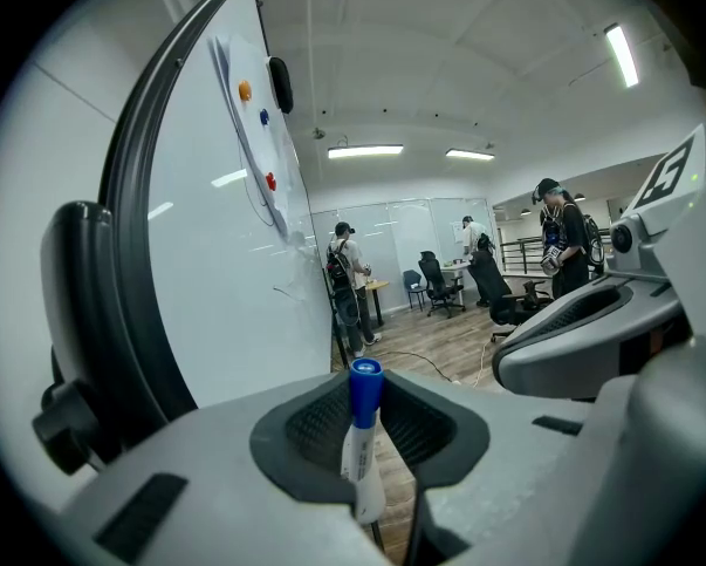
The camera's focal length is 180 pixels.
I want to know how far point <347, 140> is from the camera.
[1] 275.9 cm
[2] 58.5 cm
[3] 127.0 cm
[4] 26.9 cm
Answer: 1
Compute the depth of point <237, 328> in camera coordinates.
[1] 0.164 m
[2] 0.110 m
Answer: 2
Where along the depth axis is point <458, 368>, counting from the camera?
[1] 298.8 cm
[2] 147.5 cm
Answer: 2
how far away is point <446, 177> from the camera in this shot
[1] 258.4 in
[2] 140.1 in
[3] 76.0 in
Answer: 2
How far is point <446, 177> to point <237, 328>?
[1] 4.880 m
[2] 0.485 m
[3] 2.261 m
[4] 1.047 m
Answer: 1
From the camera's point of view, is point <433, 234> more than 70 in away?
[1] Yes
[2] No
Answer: 1
